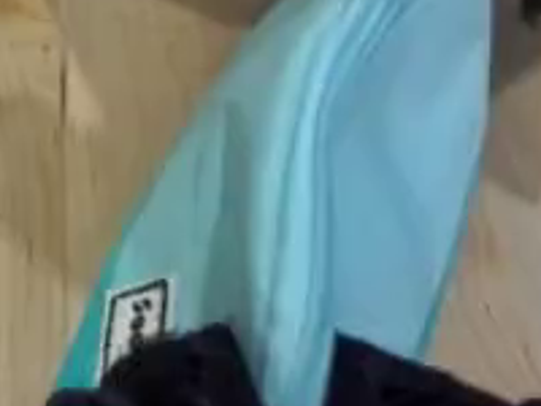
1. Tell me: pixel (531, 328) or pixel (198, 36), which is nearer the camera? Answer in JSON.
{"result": "pixel (531, 328)"}
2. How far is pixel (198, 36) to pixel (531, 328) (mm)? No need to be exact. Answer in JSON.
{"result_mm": 149}
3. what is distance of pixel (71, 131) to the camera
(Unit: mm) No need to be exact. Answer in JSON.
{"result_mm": 322}
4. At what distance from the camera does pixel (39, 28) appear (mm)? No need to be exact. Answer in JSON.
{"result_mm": 349}
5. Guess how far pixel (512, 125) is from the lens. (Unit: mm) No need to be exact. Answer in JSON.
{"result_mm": 372}
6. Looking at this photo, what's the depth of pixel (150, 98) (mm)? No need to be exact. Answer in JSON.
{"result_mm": 340}
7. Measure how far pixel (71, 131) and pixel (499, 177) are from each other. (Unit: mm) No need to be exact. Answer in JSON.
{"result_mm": 142}
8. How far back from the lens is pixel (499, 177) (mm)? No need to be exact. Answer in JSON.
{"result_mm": 355}
